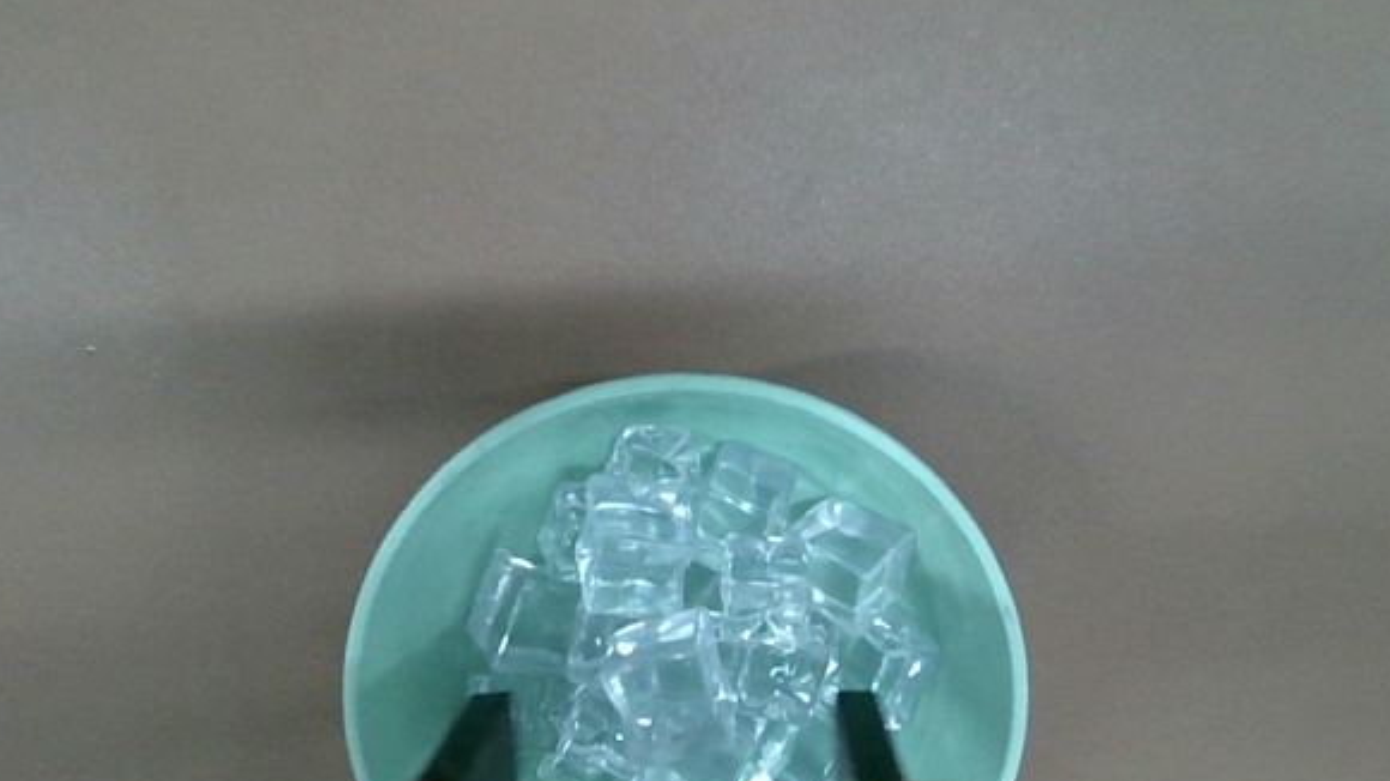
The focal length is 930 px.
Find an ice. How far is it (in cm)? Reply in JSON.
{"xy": [859, 552], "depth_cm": 20.6}
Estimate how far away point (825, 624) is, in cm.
21.1
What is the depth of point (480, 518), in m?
0.203
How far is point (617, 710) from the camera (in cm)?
21.6
